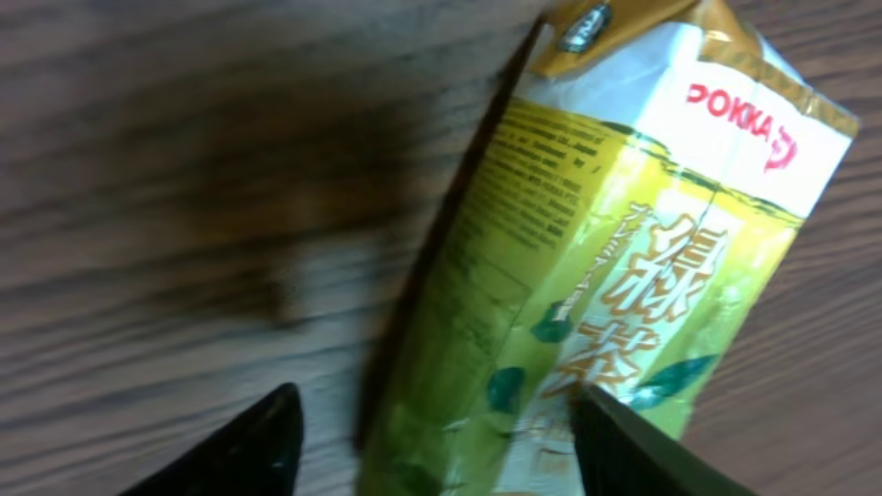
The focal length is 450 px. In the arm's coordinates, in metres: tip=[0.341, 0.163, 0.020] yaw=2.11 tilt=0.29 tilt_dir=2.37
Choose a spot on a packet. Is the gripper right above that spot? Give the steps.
Packet: at (666, 150)
Where the gripper would land: (435, 409)
Offset right in the picture: about 0.035 m
Offset up in the picture: about 0.055 m
Picture right, in the arm's axes = (cos(yaw), sin(yaw)) = (cos(2.11), sin(2.11)) = (-0.513, 0.858)
Picture up, in the arm's axes = (-sin(yaw), cos(yaw)) = (-0.858, -0.513)
Move = offset right * picture right + offset up * picture up = 0.035 * (-0.513, 0.858) + 0.055 * (-0.858, -0.513) = (-0.065, 0.002) m
Goal = tip + move = (0.341, 0.163) + (-0.065, 0.002) = (0.276, 0.165) m
Length of the move = sqrt((-0.065)^2 + 0.002^2) = 0.065 m
Lined up (within 0.02 m)? 0.065 >= 0.02, so no
